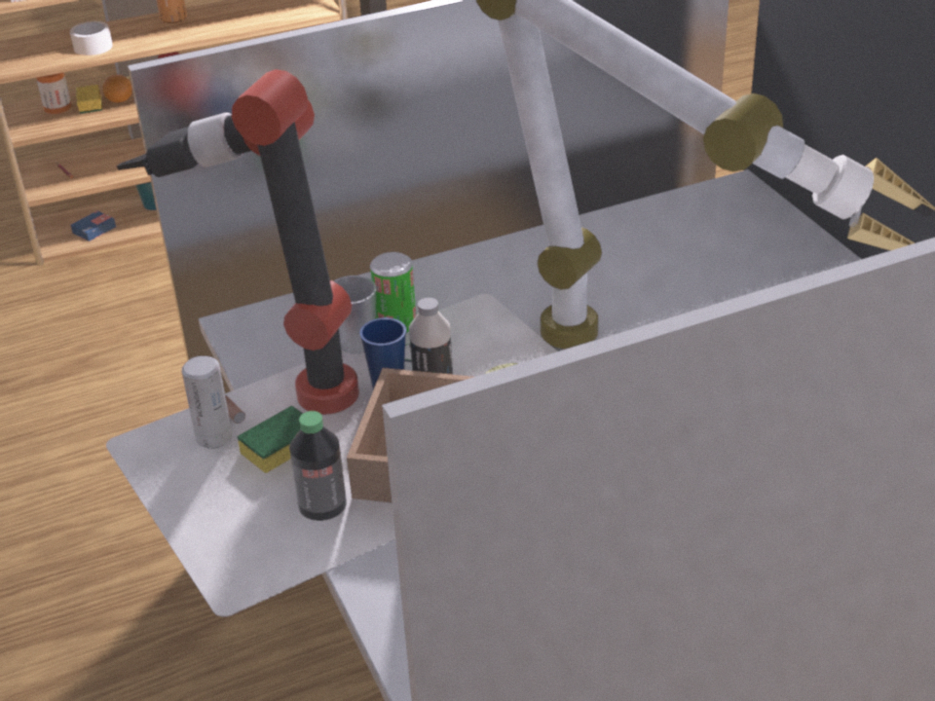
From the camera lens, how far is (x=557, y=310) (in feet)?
7.073

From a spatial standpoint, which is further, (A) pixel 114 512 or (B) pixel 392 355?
(A) pixel 114 512

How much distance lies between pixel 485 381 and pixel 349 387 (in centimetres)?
83.2

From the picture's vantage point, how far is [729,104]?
1.688 meters

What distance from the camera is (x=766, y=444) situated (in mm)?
1450

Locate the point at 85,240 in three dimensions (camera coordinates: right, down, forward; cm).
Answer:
(-100.1, -28.7, 363.8)

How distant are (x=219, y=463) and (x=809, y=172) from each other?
909 millimetres

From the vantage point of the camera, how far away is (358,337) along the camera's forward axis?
85.14 inches

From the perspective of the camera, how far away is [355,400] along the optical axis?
2.084 meters

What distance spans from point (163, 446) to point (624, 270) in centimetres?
82.7

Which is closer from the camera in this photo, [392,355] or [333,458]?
[333,458]

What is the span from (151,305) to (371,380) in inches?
57.92

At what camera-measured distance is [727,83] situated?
425.5 centimetres

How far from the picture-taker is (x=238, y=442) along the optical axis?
199.0 centimetres

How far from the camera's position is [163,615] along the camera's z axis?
2590mm

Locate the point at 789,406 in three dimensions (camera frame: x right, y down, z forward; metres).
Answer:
(0.332, 0.058, 1.432)

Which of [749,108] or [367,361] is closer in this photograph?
[749,108]
